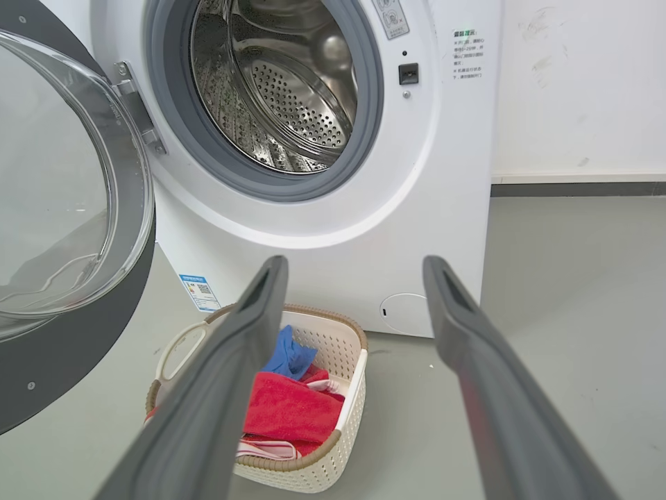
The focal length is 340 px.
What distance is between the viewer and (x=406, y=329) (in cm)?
63.2

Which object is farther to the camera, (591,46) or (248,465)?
(591,46)

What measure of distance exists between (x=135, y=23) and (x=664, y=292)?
1.02 m

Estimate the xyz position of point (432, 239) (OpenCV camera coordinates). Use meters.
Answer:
(0.145, -0.015, 0.493)

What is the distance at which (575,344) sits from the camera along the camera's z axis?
59.2 centimetres

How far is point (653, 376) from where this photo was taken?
0.52m

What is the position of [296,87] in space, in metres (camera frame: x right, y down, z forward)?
(-0.085, -0.380, 0.798)

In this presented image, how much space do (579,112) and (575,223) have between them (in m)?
0.28

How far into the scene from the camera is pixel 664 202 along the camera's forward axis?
84.4 centimetres

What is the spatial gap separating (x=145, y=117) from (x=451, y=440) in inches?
27.00

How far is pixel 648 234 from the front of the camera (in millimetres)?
767

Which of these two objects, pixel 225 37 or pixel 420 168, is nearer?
pixel 420 168

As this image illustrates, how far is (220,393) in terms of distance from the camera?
0.231 ft

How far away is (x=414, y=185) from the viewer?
447mm

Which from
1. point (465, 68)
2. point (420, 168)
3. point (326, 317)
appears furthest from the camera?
point (326, 317)

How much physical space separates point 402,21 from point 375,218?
9.78 inches

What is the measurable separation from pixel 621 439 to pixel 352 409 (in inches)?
15.74

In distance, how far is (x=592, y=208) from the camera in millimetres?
889

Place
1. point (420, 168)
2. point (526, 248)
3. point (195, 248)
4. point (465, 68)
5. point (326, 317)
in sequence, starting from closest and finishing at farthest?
point (465, 68), point (420, 168), point (326, 317), point (195, 248), point (526, 248)

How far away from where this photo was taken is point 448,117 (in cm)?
38.4

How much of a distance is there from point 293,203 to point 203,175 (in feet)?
0.53

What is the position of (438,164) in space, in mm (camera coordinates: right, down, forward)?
(132, -108, 421)

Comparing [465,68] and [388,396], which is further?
[388,396]
